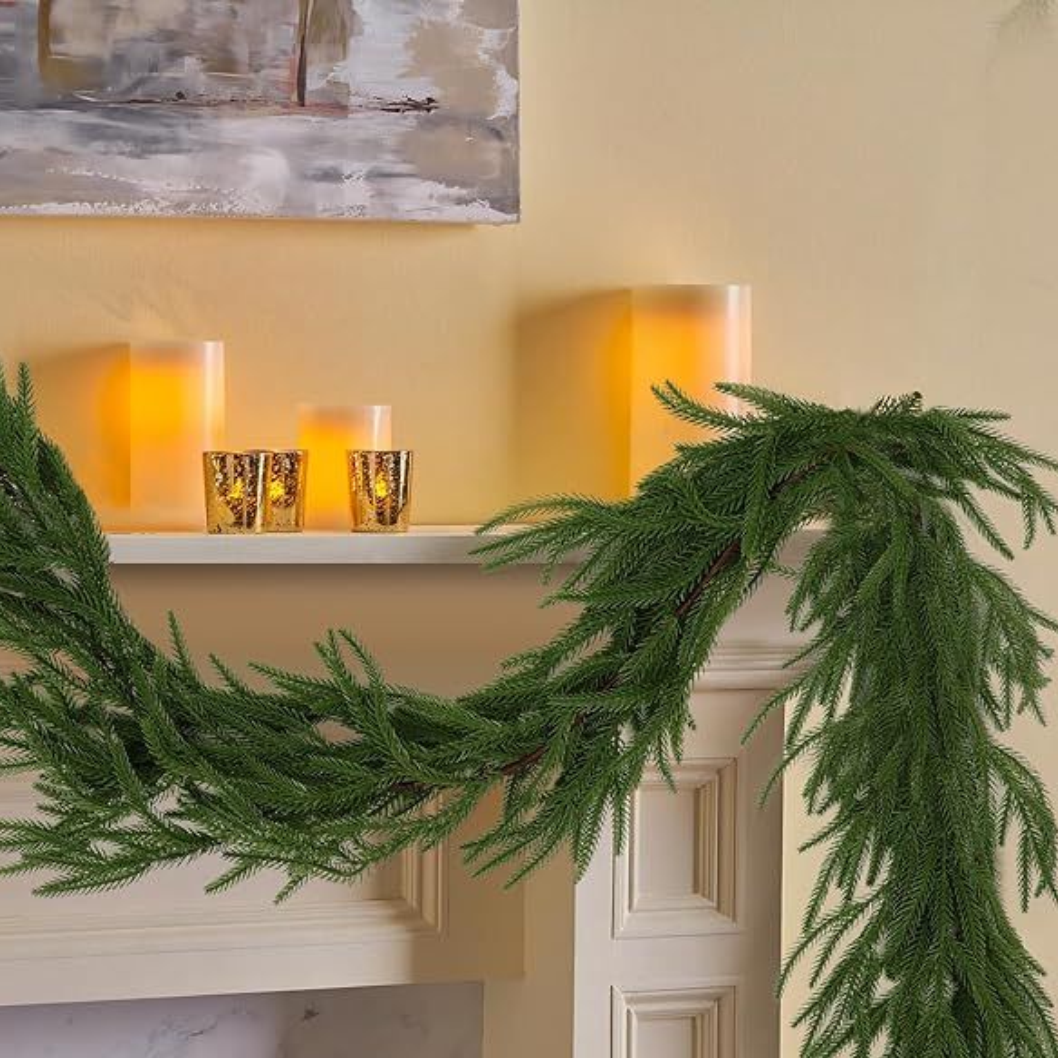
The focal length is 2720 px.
From this vantage point, how far off is the gold mercury glass votive holder at (381, 490)?
A. 472 cm B. 215 cm
B.
Please compute the straight-line distance between the white wood panel molding at (680, 854) and the gold mercury glass votive holder at (381, 490).
A. 38 cm B. 18 cm C. 26 cm D. 13 cm
A.
Can you tell how far the white wood panel molding at (680, 854) is from the camera?
A. 436 cm B. 219 cm
B.
Estimate the distance between the camera and the flameless candle at (683, 359).
A. 115 cm B. 226 cm
B.
Between the surface at (763, 180) and the surface at (984, 923), which is further from where the shot was taken?
A. the surface at (763, 180) B. the surface at (984, 923)
A.
Tell me how far into the scene the white pillar candle at (173, 430) sits, measured from the camera.
A. 365 cm B. 132 cm C. 220 cm
C.
quick q: the surface at (191, 703) farther from cam than the surface at (82, 278)?
A. Yes B. No
B.
